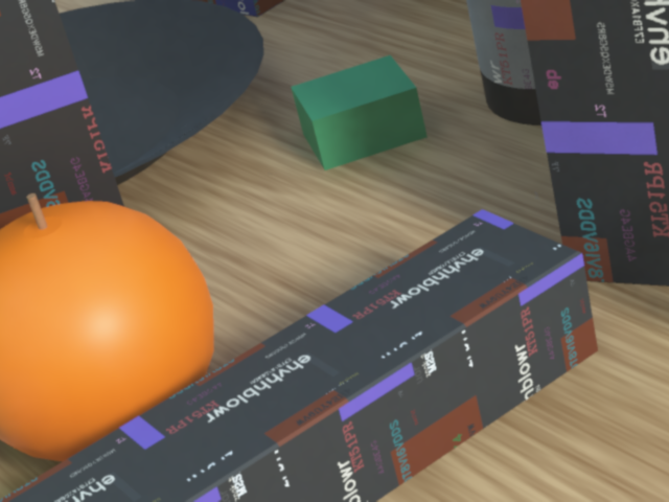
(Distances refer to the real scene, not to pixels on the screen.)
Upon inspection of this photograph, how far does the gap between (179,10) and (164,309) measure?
0.964ft

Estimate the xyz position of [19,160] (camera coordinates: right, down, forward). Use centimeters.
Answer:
(-9.4, -2.7, 45.8)

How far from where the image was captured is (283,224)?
542mm

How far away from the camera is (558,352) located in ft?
1.407

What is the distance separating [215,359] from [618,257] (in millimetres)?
127

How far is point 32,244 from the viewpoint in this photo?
41.9 cm

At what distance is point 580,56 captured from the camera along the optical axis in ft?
1.401

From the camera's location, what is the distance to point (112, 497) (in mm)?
375

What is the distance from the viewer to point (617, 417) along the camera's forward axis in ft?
1.356

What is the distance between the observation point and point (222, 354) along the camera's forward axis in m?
0.481

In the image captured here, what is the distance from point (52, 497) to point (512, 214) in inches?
7.82

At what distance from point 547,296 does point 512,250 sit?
18mm

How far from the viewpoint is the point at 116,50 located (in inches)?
27.06

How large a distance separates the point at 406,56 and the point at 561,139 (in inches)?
7.95

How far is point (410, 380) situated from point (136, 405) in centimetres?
7.6

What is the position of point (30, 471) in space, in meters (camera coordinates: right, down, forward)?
(-0.089, 0.064, 0.451)

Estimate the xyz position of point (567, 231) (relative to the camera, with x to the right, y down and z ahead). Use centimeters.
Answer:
(6.9, -0.6, 46.2)

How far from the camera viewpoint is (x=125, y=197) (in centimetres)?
58.7
